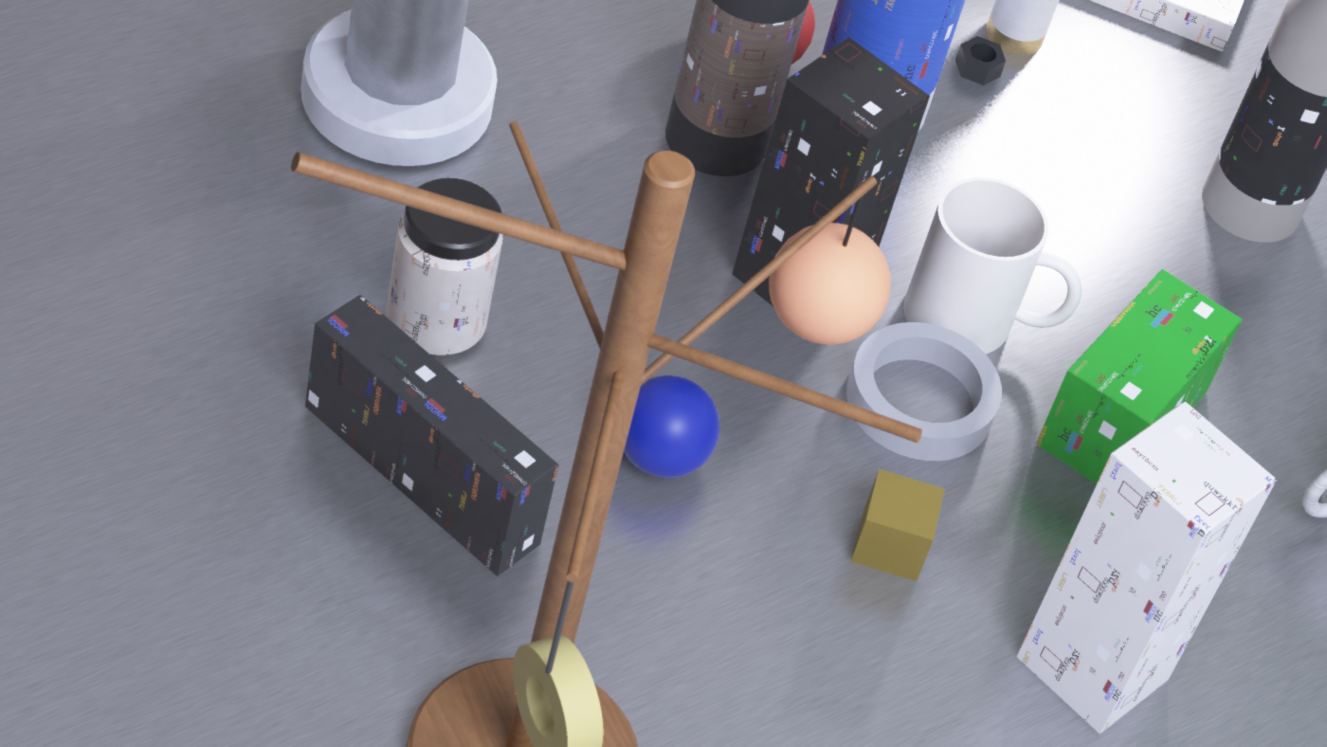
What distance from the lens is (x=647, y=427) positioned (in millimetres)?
1797

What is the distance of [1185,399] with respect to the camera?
190.9 cm

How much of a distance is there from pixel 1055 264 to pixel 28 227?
2.275ft

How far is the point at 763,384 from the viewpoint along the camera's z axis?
135.9 cm

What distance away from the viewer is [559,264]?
1.950 metres

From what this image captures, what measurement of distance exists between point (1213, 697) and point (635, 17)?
688 mm

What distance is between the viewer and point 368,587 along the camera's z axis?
5.727ft

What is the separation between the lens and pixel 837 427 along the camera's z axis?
6.225ft

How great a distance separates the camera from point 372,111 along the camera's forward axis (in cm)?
196.6

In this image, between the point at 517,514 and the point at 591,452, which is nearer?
the point at 591,452

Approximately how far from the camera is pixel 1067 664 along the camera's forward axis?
1760 millimetres

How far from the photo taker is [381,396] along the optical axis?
1755 mm

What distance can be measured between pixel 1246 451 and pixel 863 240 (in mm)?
530

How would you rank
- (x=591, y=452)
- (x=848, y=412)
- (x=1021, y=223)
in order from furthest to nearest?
(x=1021, y=223), (x=591, y=452), (x=848, y=412)

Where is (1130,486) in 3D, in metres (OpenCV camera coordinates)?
(0.272, 0.066, 1.641)

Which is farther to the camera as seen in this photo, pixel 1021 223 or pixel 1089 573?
pixel 1021 223

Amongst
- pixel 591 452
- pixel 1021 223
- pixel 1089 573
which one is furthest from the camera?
pixel 1021 223

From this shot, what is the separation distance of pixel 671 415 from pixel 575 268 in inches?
14.98

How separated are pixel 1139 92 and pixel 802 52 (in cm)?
27.8

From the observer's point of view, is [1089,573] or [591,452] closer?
[591,452]

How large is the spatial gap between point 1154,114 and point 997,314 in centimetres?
31.4

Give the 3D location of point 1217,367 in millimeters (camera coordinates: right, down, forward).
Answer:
(384, -4, 1950)

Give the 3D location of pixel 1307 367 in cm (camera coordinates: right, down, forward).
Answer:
(46.0, -0.4, 201.1)
